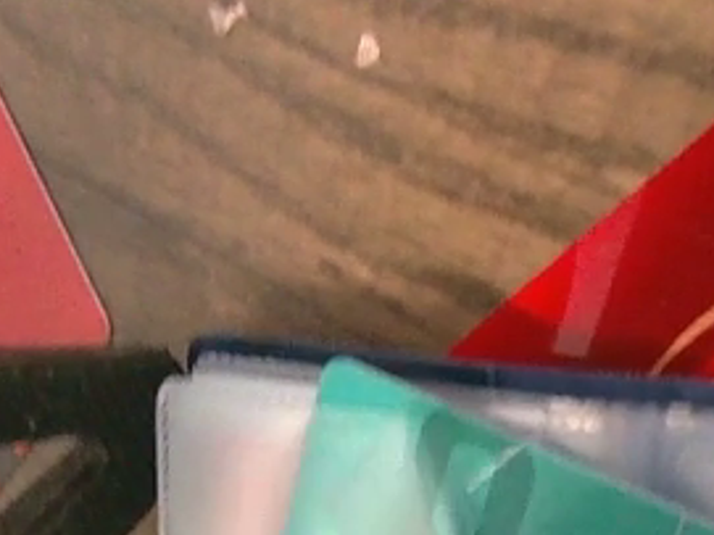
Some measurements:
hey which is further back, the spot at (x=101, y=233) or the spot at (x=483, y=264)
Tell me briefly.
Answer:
I think the spot at (x=101, y=233).
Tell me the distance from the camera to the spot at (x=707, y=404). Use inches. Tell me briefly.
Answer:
3.8 inches, roughly.
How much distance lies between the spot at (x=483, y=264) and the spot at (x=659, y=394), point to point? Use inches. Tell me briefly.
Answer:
I'd say 1.1 inches.
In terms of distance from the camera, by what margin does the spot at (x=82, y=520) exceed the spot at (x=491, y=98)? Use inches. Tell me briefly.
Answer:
0.8 inches, approximately.
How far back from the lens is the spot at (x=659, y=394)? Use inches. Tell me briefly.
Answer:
Estimated at 3.9 inches.
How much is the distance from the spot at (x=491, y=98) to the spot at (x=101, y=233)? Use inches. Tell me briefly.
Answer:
I get 3.0 inches.
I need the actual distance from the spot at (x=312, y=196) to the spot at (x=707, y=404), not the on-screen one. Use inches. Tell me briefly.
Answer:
2.4 inches or so.
